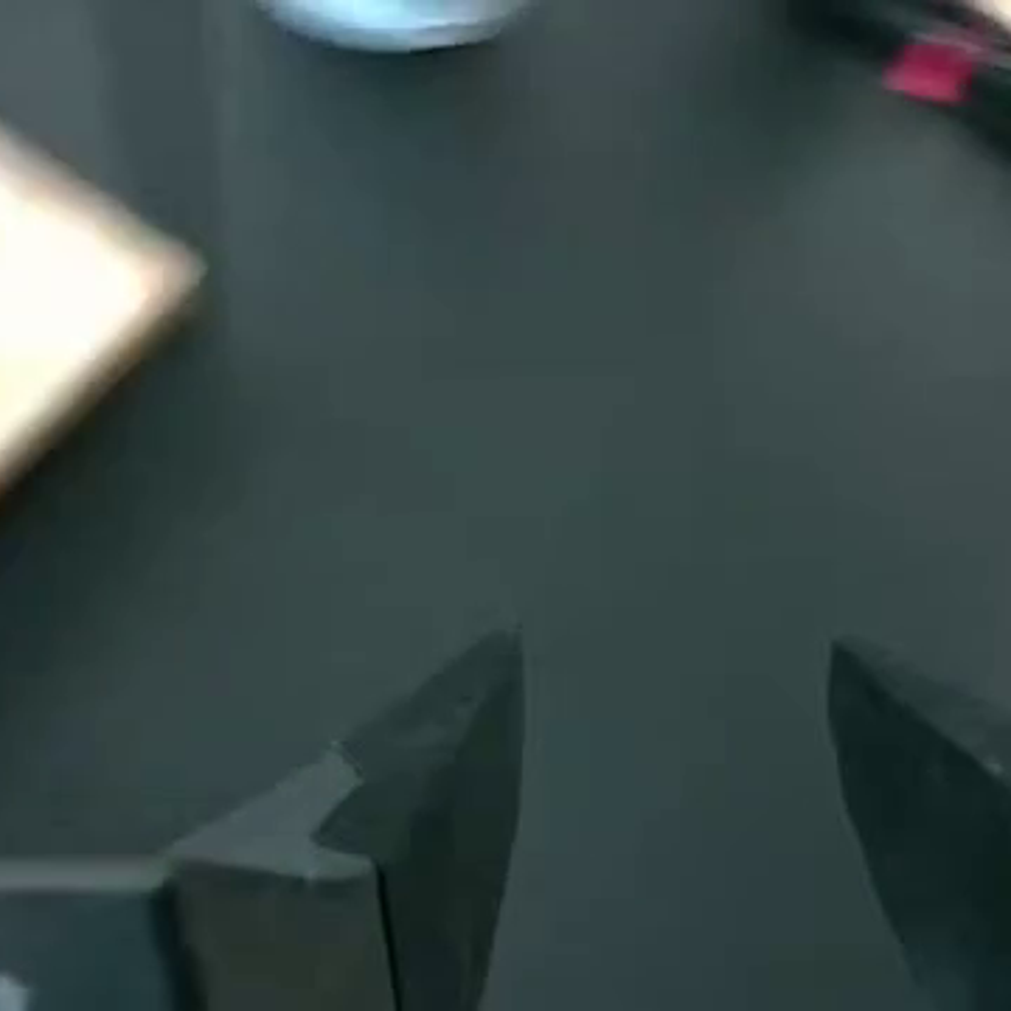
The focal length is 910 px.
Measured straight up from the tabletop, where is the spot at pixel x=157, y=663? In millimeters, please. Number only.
0
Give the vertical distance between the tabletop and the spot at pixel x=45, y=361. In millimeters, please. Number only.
45
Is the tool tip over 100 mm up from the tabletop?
Yep.
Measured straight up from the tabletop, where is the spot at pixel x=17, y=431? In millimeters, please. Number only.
45
